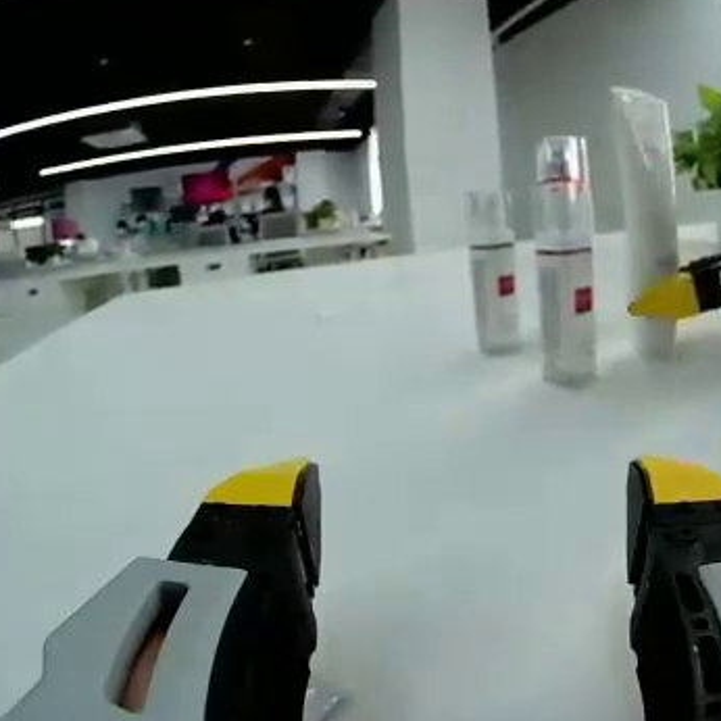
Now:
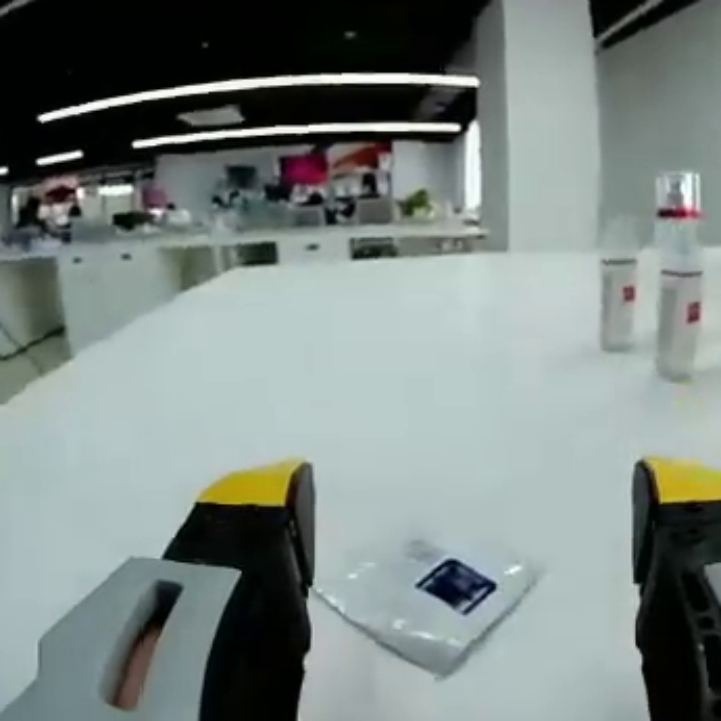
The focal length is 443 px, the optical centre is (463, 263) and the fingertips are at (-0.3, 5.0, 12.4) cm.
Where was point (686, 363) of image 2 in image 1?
[586, 362]
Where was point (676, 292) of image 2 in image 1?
[558, 276]
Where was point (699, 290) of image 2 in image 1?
[588, 273]
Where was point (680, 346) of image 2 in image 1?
[572, 343]
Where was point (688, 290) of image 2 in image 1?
[574, 273]
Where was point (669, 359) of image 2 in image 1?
[560, 359]
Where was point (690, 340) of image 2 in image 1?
[587, 335]
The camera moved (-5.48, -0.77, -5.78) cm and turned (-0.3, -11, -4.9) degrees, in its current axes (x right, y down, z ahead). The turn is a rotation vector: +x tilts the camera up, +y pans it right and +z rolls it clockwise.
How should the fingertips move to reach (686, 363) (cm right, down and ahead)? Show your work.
Match in image 1: (586, 362)
Lens distortion: too large to triangulate
Estimated depth ~ 30.2 cm
Right of the camera ~ 17.1 cm
Down from the camera ~ 7.7 cm
Offset = (right, down, depth) - fingertips = (17.1, 7.7, 30.2) - (-0.3, 5.0, 12.4) = (17.4, 2.7, 17.8) cm
Between the fingers? no
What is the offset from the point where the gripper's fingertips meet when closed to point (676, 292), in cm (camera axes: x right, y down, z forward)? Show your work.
Match in image 1: (558, 276)
Lens distortion: too large to triangulate
Estimated depth ~ 29.9 cm
Right of the camera ~ 15.7 cm
Down from the camera ~ 2.2 cm
Offset = (right, down, depth) - fingertips = (15.7, 2.2, 29.9) - (-0.3, 5.0, 12.4) = (16.0, -2.8, 17.5) cm
Between the fingers? no
